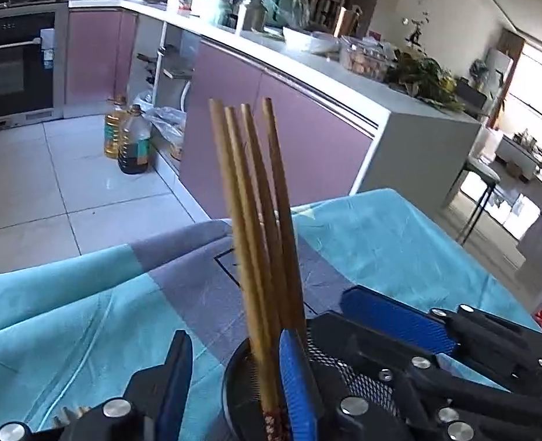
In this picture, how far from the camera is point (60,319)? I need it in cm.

22 cm

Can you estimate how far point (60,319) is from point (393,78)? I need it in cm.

100 cm

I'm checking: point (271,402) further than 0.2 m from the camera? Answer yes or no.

No

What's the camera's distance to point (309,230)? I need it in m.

0.40 m

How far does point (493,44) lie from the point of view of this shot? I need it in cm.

511 cm

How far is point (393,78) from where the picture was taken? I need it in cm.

93 cm

